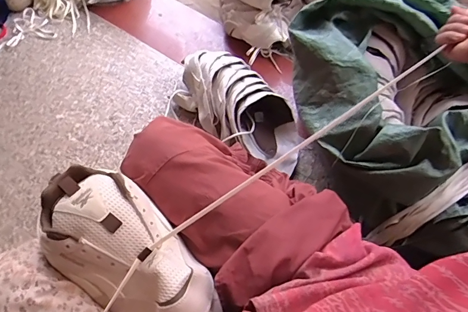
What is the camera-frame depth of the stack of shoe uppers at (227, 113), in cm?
94.5
